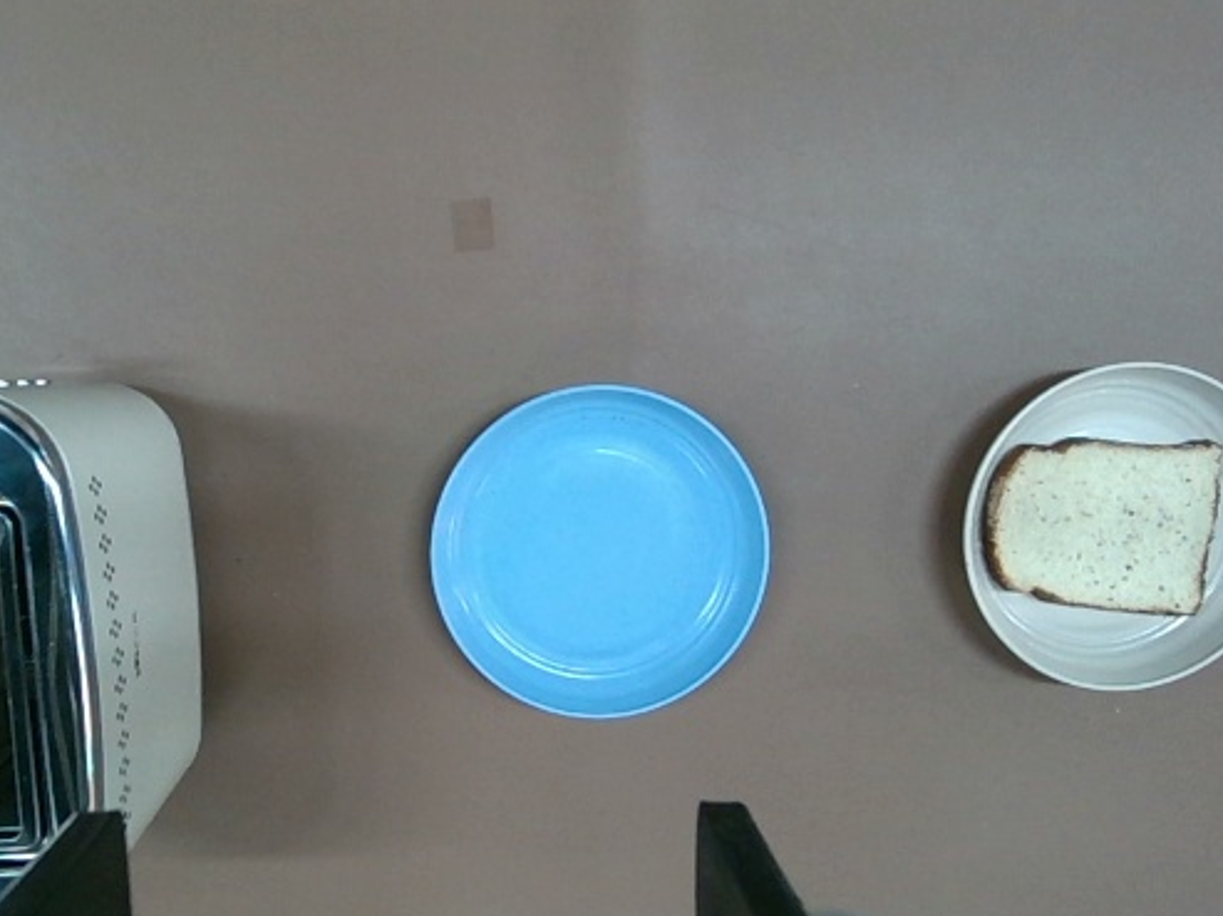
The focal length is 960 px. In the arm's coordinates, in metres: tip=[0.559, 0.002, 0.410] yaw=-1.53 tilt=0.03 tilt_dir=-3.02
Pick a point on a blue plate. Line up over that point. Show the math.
Blue plate: pixel (601, 527)
Going straight down, the gripper lands at: (460, 491)
Error right in the image ≈ 0.084 m
Error up in the image ≈ -0.025 m
Image right, in the arm's axes = (cos(yaw), sin(yaw)) = (cos(-1.53), sin(-1.53)) = (0.041, -0.999)
Image up, in the arm's axes = (-sin(yaw), cos(yaw)) = (0.999, 0.041)
Move = error right · image right + error up · image up = 0.084 · (0.041, -0.999) + (-0.025) · (0.999, 0.041) = (-0.022, -0.085) m
New position = tip + move = (0.559, 0.002) + (-0.022, -0.085) = (0.537, -0.083) m
Distance to move = √((-0.022)² + (-0.085)²) = 0.088 m
Lined up already (within 0.02 m)? 0.088 ≥ 0.02, so no
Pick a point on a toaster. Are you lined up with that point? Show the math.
Toaster: pixel (11, 515)
Going straight down, the gripper lands at: (460, 491)
Error right in the image ≈ -0.182 m
Error up in the image ≈ 0.017 m, ignoring height (the point only appears below the landing spot because of the viewpoint)
Image right, in the arm's axes = (cos(yaw), sin(yaw)) = (cos(-1.53), sin(-1.53)) = (0.041, -0.999)
Image up, in the arm's axes = (-sin(yaw), cos(yaw)) = (0.999, 0.041)
Move = error right · image right + error up · image up = -0.182 · (0.041, -0.999) + 0.017 · (0.999, 0.041) = (0.010, 0.183) m
New position = tip + move = (0.559, 0.002) + (0.010, 0.183) = (0.569, 0.185) m
Distance to move = √(0.010² + 0.183²) = 0.183 m
Lined up (within 0.02 m)? 0.183 ≥ 0.02, so no
